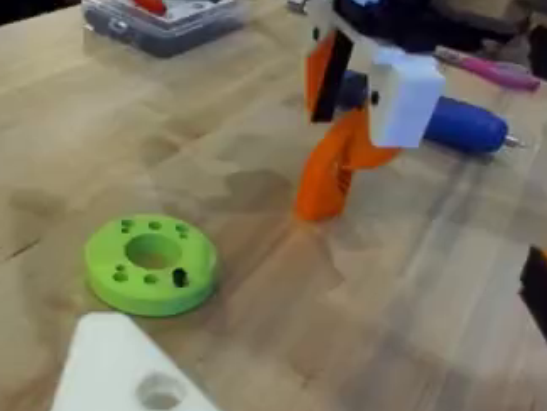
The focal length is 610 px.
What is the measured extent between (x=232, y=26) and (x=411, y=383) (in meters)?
0.601

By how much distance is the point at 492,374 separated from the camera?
40.0 centimetres

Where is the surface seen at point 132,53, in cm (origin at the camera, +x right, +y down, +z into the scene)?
(-16.6, -17.8, 72.6)

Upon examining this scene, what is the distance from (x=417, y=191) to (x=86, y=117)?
31.8cm

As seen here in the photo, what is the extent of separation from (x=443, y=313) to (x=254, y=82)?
38.4cm

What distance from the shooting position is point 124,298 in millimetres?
370

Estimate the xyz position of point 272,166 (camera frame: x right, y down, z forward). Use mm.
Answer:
(-1, -35, 567)

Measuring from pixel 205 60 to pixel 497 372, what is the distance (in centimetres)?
50.0

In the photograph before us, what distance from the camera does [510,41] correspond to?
1486 mm

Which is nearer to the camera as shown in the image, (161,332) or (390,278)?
(161,332)

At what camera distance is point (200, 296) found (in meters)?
0.389

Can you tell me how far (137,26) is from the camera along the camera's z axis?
723 mm

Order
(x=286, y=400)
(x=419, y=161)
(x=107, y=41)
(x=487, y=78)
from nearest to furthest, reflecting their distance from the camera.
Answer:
(x=286, y=400), (x=419, y=161), (x=107, y=41), (x=487, y=78)

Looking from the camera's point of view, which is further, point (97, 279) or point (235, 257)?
point (235, 257)

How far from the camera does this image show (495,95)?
2.713 ft

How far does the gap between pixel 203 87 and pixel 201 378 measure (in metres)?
0.406

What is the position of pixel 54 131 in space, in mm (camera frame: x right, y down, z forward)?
(-197, -67, 549)

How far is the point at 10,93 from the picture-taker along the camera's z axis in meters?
0.591

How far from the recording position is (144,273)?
385 millimetres

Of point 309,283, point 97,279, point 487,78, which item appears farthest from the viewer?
point 487,78

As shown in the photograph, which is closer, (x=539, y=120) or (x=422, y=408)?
(x=422, y=408)

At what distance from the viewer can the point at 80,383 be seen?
0.109 m

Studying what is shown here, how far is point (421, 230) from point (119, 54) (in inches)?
16.01
